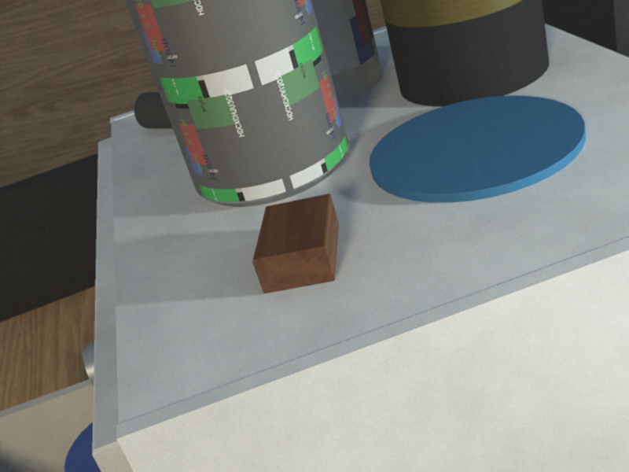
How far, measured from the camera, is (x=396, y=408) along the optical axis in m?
0.25

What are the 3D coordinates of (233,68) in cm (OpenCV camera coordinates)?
(-3.1, -6.5, 31.1)

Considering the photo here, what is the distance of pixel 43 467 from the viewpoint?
1.931 feet

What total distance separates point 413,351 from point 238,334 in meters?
0.06

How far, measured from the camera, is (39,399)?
0.57m

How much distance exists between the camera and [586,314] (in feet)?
0.84

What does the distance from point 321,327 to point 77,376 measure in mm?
591

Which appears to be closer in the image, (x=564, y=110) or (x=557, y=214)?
(x=557, y=214)

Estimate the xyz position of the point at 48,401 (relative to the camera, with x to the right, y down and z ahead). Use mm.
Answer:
(-189, 117, 565)

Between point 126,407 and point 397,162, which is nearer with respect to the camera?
point 126,407

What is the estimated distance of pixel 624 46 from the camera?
0.99 m

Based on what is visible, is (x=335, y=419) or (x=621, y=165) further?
(x=621, y=165)

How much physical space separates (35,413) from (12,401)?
23.5 cm

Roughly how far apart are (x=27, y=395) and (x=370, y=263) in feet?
1.97

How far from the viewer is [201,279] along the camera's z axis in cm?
30.3

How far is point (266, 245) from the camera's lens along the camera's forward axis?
0.28m

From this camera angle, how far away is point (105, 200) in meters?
0.42

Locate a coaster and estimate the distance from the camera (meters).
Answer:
(477,149), 0.327 meters
